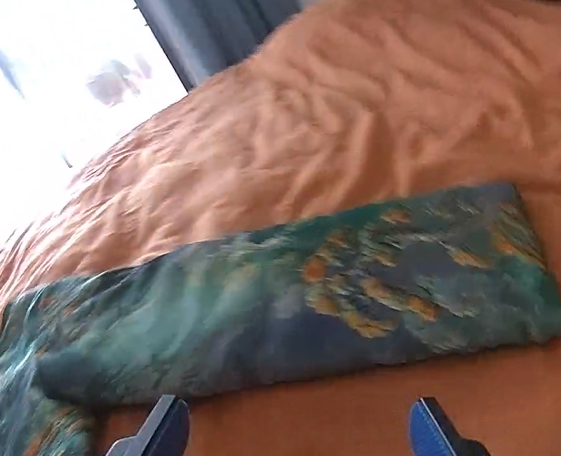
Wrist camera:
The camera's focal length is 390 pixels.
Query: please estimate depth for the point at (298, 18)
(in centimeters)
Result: approximately 128.3 centimetres
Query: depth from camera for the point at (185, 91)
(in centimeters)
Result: approximately 257.8 centimetres
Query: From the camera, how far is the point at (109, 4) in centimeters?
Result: approximately 228.5 centimetres
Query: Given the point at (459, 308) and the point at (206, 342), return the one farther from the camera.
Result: the point at (206, 342)
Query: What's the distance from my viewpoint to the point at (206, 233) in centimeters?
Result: approximately 43.2 centimetres
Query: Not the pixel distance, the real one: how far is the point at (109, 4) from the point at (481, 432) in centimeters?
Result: approximately 305.0 centimetres
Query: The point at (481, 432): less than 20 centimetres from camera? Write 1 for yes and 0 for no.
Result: 1
